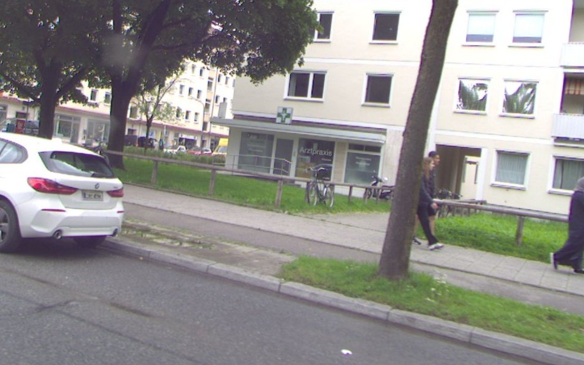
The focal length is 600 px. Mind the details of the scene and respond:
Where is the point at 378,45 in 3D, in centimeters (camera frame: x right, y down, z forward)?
(410, -635, 2920)

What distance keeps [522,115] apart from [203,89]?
52288 millimetres

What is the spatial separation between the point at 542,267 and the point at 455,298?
4.52 m

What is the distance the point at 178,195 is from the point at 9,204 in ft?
27.1

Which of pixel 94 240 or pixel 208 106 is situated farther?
pixel 208 106

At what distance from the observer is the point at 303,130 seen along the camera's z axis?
29791 mm

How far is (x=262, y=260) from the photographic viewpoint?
8.77 metres

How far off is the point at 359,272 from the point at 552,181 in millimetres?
20915

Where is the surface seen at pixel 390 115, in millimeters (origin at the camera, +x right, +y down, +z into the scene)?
(4547, -3071, 28968)

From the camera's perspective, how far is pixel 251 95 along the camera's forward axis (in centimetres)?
3178

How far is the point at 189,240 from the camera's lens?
31.8 feet

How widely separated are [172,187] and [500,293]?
9897 mm

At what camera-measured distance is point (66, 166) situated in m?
7.30

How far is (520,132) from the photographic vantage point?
88.1 feet

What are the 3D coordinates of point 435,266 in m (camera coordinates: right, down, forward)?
(2.26, 1.28, 10.09)

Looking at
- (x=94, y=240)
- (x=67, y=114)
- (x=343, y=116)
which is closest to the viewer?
(x=94, y=240)

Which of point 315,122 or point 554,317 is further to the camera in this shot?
point 315,122

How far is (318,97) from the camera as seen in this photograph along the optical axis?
1198 inches

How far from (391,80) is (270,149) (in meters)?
7.54

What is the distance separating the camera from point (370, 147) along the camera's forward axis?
33007mm

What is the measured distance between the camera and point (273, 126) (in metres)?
30.4

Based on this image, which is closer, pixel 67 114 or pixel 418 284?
pixel 418 284

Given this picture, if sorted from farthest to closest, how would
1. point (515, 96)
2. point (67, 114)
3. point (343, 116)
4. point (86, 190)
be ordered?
point (67, 114) > point (343, 116) > point (515, 96) > point (86, 190)
